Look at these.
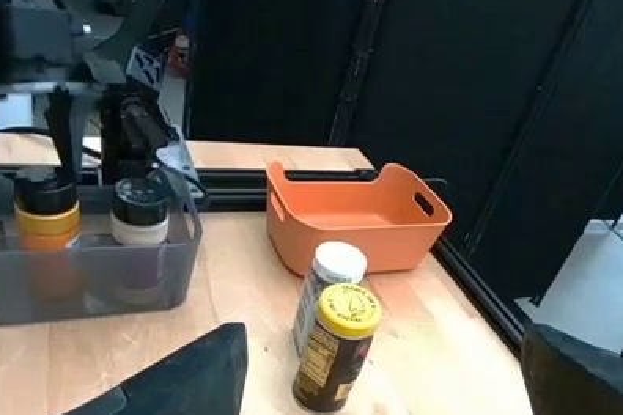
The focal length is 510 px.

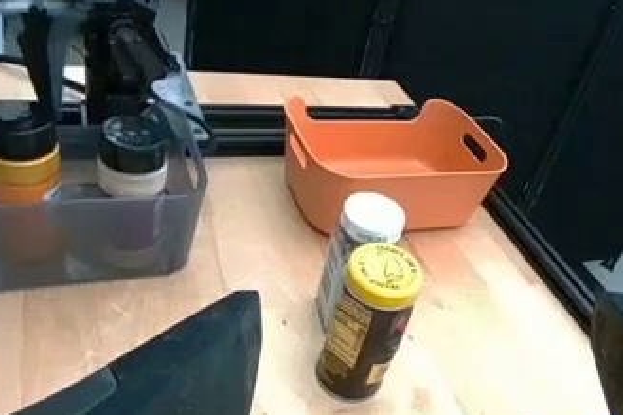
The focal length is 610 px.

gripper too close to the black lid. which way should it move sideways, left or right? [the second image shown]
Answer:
Right.
